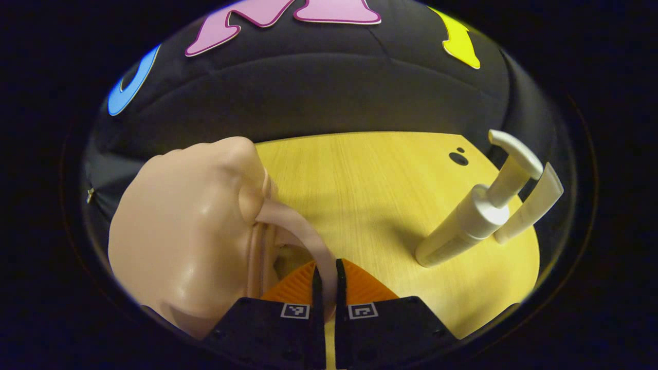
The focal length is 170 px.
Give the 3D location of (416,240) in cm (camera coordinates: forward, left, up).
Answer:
(20.1, -11.6, -8.3)

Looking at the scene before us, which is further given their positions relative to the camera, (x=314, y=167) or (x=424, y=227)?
(x=314, y=167)

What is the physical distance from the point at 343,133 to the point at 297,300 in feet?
1.32

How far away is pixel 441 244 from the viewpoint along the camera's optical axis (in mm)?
131

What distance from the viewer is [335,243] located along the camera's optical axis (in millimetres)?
209

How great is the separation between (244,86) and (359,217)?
34.8 centimetres

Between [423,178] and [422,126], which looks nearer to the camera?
[423,178]

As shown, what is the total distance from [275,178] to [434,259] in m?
0.30

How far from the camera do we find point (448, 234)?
4.74 inches

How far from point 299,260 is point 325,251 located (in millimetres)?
89

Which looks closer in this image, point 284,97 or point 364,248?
point 364,248

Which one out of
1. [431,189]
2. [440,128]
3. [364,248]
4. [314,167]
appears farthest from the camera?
[440,128]

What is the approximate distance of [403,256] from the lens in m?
0.19

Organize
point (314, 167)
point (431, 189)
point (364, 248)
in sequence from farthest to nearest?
point (314, 167)
point (431, 189)
point (364, 248)

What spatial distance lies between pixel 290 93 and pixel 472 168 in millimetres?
455

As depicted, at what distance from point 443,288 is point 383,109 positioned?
0.41 m

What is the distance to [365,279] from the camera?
0.10m

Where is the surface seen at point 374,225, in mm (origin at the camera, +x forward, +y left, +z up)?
(226, -59, -59)

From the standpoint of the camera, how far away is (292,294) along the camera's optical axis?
0.265 feet

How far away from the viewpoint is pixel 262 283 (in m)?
0.11

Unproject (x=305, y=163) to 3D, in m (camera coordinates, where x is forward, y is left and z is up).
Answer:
(0.330, 0.055, 0.056)

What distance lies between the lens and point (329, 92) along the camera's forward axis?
0.940 ft

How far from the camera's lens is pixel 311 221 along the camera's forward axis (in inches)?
9.34
